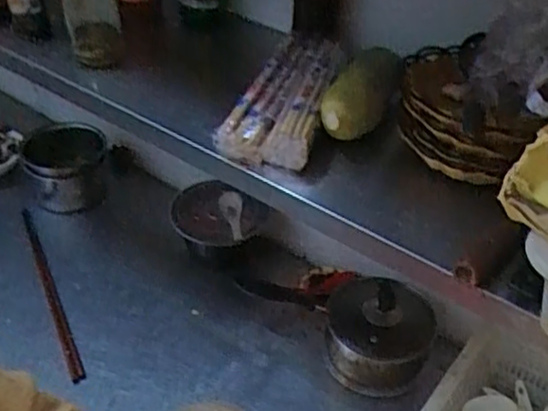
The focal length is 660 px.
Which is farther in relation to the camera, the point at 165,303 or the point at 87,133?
the point at 87,133

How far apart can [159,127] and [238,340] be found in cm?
40.0

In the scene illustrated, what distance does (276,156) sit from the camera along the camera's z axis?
0.690m

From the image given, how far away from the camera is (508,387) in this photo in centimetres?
96.9

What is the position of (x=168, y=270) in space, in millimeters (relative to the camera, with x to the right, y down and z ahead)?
(-176, 109, 1113)

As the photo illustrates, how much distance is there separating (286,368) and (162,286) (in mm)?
256

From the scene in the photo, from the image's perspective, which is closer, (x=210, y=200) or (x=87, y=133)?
(x=210, y=200)

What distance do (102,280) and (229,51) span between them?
0.452 m

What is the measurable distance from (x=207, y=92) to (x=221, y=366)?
0.402 m

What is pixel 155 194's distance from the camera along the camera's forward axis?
1185 mm

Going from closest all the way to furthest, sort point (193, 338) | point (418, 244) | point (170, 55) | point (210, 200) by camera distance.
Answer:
1. point (418, 244)
2. point (170, 55)
3. point (193, 338)
4. point (210, 200)

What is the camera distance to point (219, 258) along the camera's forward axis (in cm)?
107.2

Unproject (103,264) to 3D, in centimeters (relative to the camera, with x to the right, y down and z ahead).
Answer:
(-29.1, 10.1, 114.1)

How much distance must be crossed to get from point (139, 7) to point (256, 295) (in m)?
0.456

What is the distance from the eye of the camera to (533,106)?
1.657 ft

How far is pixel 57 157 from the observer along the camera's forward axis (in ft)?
4.220

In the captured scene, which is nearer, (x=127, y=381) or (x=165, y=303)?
(x=127, y=381)

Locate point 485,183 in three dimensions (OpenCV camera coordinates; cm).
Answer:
(21.0, -2.2, 64.7)

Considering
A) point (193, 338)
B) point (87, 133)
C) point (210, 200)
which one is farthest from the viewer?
point (87, 133)

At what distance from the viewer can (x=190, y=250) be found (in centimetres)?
110.4

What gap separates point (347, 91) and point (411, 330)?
1.284ft

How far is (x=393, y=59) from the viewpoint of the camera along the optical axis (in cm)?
75.2

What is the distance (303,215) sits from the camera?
0.694 m
